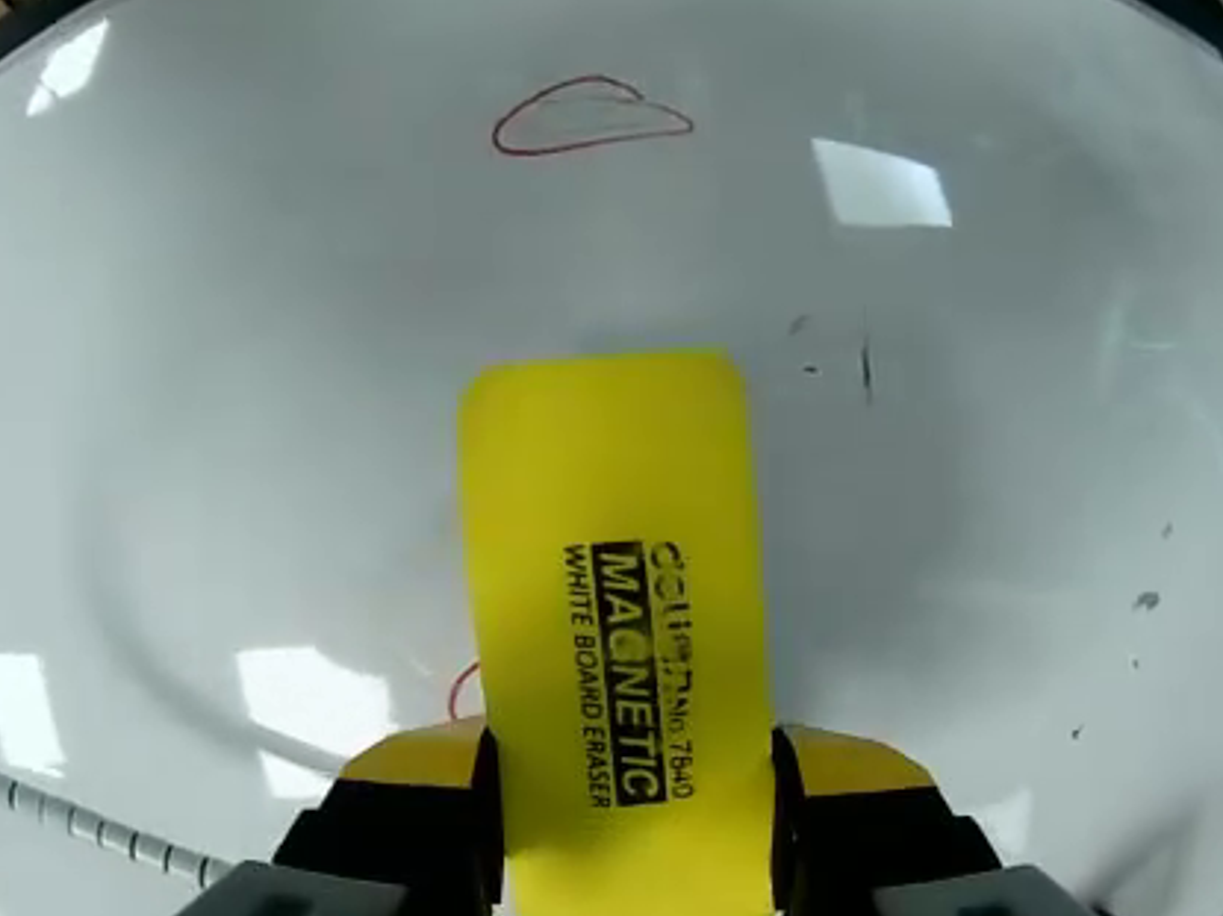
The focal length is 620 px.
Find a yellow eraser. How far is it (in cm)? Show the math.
Pixel: (605, 469)
Edge pixels: (481, 661), (760, 641)
Span in the image = √((760 − 481)² + (661 − 641)²) = 280 px
Physical span ≈ 4.5 cm
Distance = focal length × physical span ÷ span in the image = 620 × 4.5 ÷ 280 = 10.0 cm
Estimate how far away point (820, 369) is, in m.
0.160
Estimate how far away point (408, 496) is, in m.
0.146
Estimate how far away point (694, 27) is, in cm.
16.9
